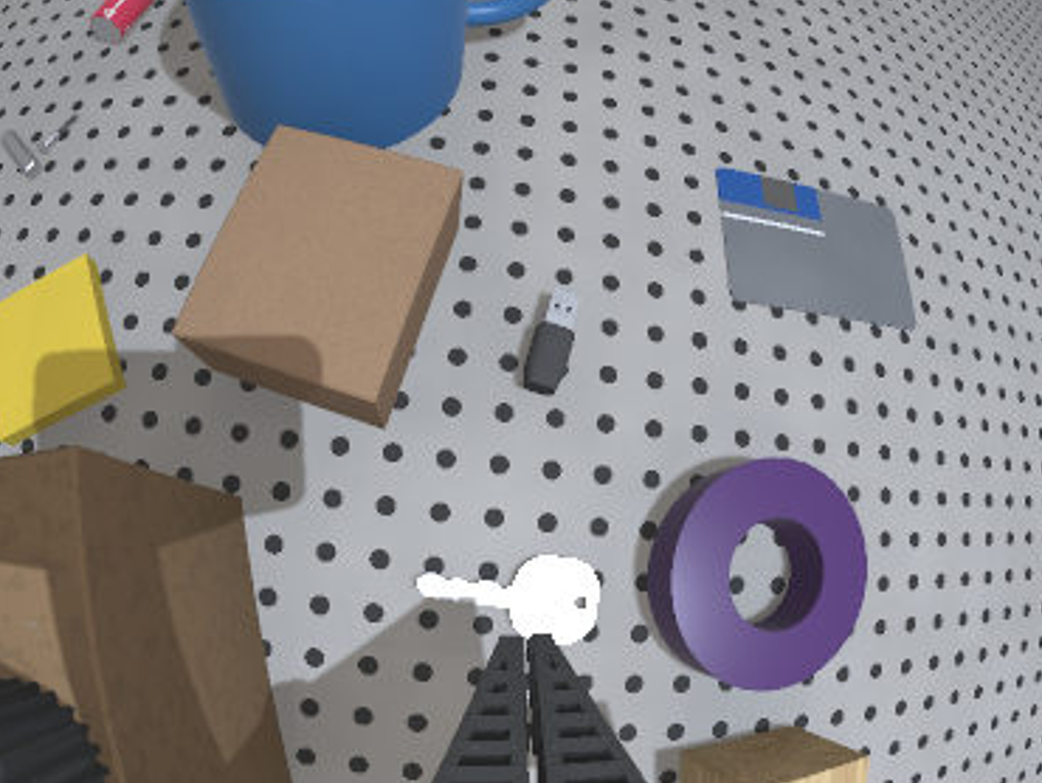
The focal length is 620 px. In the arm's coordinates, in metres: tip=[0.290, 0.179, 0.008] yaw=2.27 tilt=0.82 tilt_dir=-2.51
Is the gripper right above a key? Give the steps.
Key: at (533, 595)
Where the gripper would land, going straight down: (501, 617)
Error right in the image ≈ 0.008 m
Error up in the image ≈ 0.006 m
Image right, in the arm's axes = (cos(yaw), sin(yaw)) = (cos(2.27), sin(2.27)) = (-0.644, 0.765)
Image up, in the arm's axes = (-sin(yaw), cos(yaw)) = (-0.765, -0.644)
Move = error right × image right + error up × image up = 0.008 × (-0.644, 0.765) + 0.006 × (-0.765, -0.644) = (-0.010, 0.002) m
Goal = tip + move = (0.290, 0.179) + (-0.010, 0.002) = (0.280, 0.181) m
Length of the move = √((-0.010)² + 0.002²) = 0.010 m
Lined up (within 0.02 m)? 0.010 < 0.02, so yes
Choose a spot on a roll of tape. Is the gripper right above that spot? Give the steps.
Roll of tape: at (812, 573)
Where the gripper would land, going straight down: (501, 617)
Error right in the image ≈ 0.091 m
Error up in the image ≈ 0.007 m
Image right, in the arm's axes = (cos(yaw), sin(yaw)) = (cos(2.27), sin(2.27)) = (-0.644, 0.765)
Image up, in the arm's axes = (-sin(yaw), cos(yaw)) = (-0.765, -0.644)
Move = error right × image right + error up × image up = 0.091 × (-0.644, 0.765) + 0.007 × (-0.765, -0.644) = (-0.064, 0.065) m
Goal = tip + move = (0.290, 0.179) + (-0.064, 0.065) = (0.226, 0.244) m
Length of the move = √((-0.064)² + 0.065²) = 0.091 m
Lined up (within 0.02 m)? 0.091 ≥ 0.02, so no
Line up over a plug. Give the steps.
Plug: at (550, 345)
Where the gripper would land, going straight down: (501, 617)
Error right in the image ≈ 0.013 m
Error up in the image ≈ 0.074 m
Image right, in the arm's axes = (cos(yaw), sin(yaw)) = (cos(2.27), sin(2.27)) = (-0.644, 0.765)
Image up, in the arm's axes = (-sin(yaw), cos(yaw)) = (-0.765, -0.644)
Move = error right × image right + error up × image up = 0.013 × (-0.644, 0.765) + 0.074 × (-0.765, -0.644) = (-0.065, -0.038) m
Goal = tip + move = (0.290, 0.179) + (-0.065, -0.038) = (0.225, 0.141) m
Length of the move = √((-0.065)² + (-0.038)²) = 0.075 m
Lined up already (within 0.02 m)? 0.075 ≥ 0.02, so no
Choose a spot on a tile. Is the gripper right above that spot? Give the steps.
Tile: at (49, 350)
Where the gripper would land, going straight down: (501, 617)
Error right in the image ≈ -0.143 m
Error up in the image ≈ 0.073 m
Image right, in the arm's axes = (cos(yaw), sin(yaw)) = (cos(2.27), sin(2.27)) = (-0.644, 0.765)
Image up, in the arm's axes = (-sin(yaw), cos(yaw)) = (-0.765, -0.644)
Move = error right × image right + error up × image up = -0.143 × (-0.644, 0.765) + 0.073 × (-0.765, -0.644) = (0.036, -0.156) m
Goal = tip + move = (0.290, 0.179) + (0.036, -0.156) = (0.326, 0.023) m
Length of the move = √(0.036² + (-0.156)²) = 0.160 m
Lined up (within 0.02 m)? 0.160 ≥ 0.02, so no
